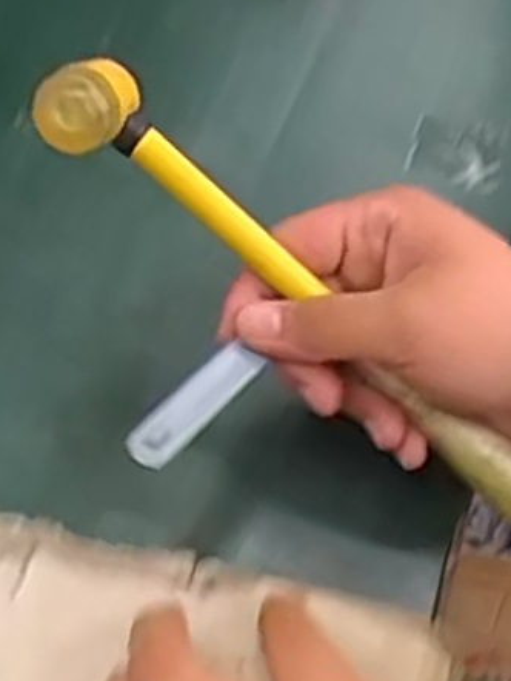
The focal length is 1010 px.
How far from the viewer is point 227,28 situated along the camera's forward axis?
59.1 cm

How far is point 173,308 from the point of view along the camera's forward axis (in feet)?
1.491

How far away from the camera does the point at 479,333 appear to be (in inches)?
13.61

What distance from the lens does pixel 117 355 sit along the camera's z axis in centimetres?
44.1

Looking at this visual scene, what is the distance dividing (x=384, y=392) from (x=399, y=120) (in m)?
0.207

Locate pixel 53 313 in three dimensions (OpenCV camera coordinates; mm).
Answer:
(-87, -10, 456)

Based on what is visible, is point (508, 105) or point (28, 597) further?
point (508, 105)

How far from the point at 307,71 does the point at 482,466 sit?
277 mm

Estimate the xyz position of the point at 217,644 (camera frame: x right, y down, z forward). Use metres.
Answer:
(-0.014, 0.107, 0.345)

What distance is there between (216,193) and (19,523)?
0.138 meters

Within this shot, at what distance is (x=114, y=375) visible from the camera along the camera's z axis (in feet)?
1.426

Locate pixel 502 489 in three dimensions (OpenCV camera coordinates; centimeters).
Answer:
(9.4, 5.6, 37.5)

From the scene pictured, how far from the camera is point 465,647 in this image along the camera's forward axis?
1.032 m

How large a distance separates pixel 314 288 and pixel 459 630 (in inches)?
29.82

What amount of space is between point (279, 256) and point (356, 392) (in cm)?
5.6

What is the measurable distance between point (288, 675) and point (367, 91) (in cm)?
34.9

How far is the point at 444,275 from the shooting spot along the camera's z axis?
13.94 inches

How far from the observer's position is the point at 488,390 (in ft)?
1.152

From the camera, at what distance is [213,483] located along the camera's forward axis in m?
0.396
